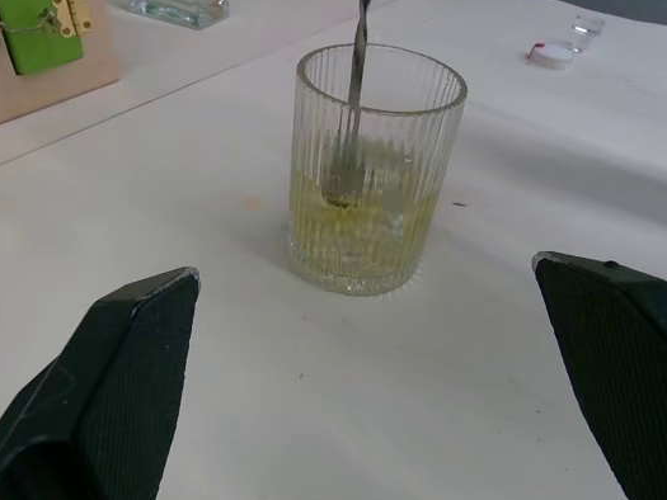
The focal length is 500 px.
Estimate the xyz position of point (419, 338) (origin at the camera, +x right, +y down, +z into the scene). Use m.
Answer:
(0.038, 0.039, 0.223)

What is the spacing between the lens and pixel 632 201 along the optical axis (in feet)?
1.032

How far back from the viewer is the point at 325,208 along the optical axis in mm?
220

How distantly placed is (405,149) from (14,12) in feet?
0.837

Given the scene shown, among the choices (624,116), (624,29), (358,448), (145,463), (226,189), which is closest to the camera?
(145,463)

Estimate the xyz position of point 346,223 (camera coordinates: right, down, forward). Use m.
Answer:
(0.005, -0.012, 0.222)

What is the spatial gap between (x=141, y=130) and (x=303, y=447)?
0.801ft

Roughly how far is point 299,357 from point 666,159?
12.31 inches

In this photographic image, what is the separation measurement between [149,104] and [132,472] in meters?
0.335

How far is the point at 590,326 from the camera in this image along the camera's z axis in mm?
84

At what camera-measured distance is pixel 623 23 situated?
598 mm

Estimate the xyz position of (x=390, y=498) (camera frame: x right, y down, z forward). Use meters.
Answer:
(0.019, 0.083, 0.170)

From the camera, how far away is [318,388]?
0.199 metres

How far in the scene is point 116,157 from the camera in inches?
12.02

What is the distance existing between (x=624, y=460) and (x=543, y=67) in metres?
0.470

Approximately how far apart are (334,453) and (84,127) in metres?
0.269

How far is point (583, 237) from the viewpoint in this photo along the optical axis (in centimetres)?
28.3

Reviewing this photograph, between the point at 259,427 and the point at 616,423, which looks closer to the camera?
the point at 616,423

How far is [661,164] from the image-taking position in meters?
0.352

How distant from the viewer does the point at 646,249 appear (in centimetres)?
28.0

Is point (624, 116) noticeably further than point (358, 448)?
Yes

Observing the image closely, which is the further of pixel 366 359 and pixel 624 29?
pixel 624 29

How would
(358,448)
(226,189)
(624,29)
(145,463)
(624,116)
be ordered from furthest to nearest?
(624,29) > (624,116) > (226,189) > (358,448) > (145,463)
